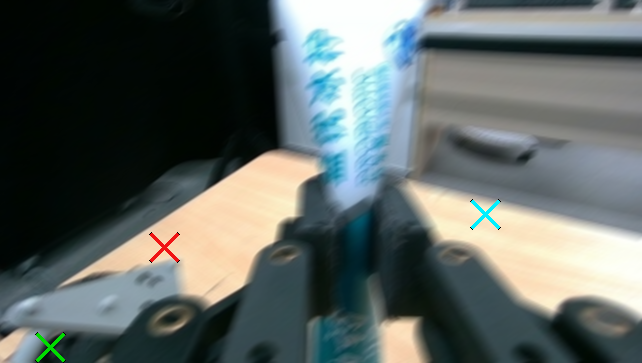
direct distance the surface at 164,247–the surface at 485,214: 396 millimetres.
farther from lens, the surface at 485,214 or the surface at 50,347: The surface at 485,214.
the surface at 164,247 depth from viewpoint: 385 millimetres.
